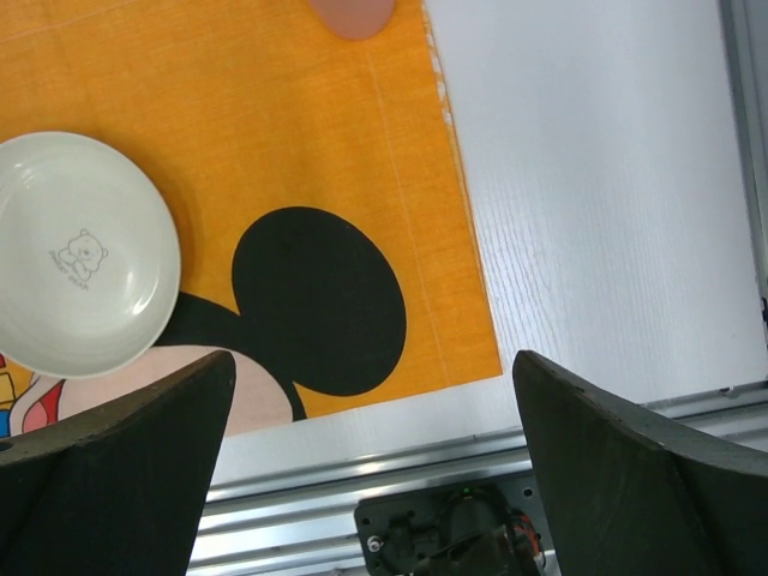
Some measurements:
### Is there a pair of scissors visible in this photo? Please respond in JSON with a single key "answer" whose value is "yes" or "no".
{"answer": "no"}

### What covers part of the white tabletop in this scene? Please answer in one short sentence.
An orange cloth with a cartoon design covers part of the tabletop.

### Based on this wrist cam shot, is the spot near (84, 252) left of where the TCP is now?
Yes.

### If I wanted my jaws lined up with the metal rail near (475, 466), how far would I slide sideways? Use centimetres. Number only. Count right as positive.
8.3

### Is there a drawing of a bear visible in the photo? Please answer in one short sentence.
Yes, a drawing of a bear is visible.

